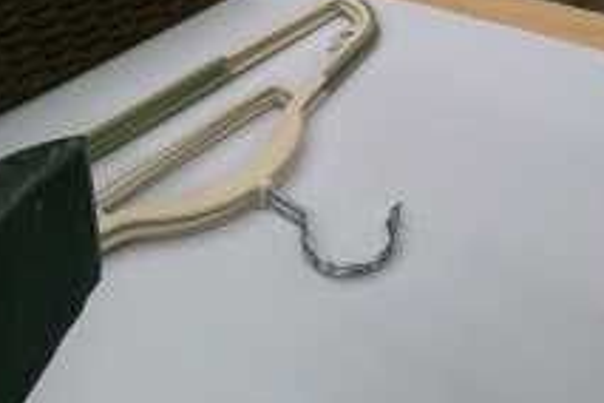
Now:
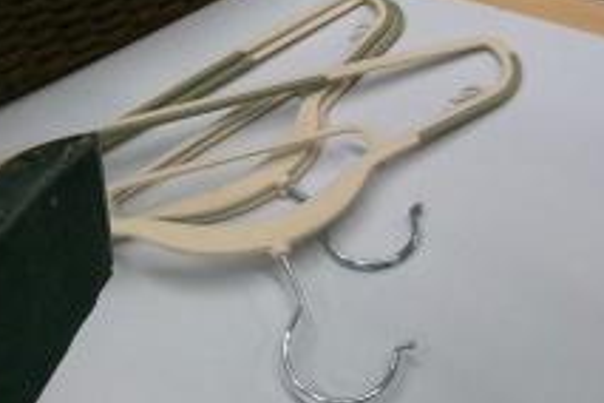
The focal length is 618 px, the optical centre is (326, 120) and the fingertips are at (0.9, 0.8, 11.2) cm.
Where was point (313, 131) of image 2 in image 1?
[294, 137]
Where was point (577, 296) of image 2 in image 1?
[553, 297]
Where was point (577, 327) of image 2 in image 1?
[553, 328]
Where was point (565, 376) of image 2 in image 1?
[542, 375]
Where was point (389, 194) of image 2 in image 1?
[369, 198]
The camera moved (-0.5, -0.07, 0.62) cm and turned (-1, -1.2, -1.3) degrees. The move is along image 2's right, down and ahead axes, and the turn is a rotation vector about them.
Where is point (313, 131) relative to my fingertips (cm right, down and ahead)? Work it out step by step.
Same point in image 1: (294, 137)
Lens distortion: small
Without the rotation = (294, 137) rotated by (1, 1.2, 1.3) degrees = (307, 126)
Shift in x = 307 - 313 = -6 px, too small to triangulate
Depth by eye ≈ 36.9 cm
Right of the camera = (x - centre x) · depth / focal length = (313 - 326) · 36.9 / 618 = -0.8 cm
Down from the camera = (y - centre y) · depth / focal length = (131 - 120) · 36.9 / 618 = 0.7 cm
Offset = (right, down, depth) - fingertips = (-0.8, 0.7, 36.9) - (0.9, 0.8, 11.2) = (-1.7, -0.1, 25.7) cm
If I closed now, would that point be between the fingertips? no
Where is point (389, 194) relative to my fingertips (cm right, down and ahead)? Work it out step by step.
Same point in image 1: (369, 198)
Lens distortion: small
Without the rotation = (369, 198) rotated by (1, 1.2, 1.3) degrees = (380, 188)
Shift in x = 380 - 389 = -9 px, too small to triangulate
Depth by eye ≈ 33.2 cm
Right of the camera = (x - centre x) · depth / focal length = (389 - 326) · 33.2 / 618 = 3.4 cm
Down from the camera = (y - centre y) · depth / focal length = (194 - 120) · 33.2 / 618 = 4.0 cm
Offset = (right, down, depth) - fingertips = (3.4, 4.0, 33.2) - (0.9, 0.8, 11.2) = (2.5, 3.2, 22.0) cm
If I closed now, would that point be between the fingertips? no
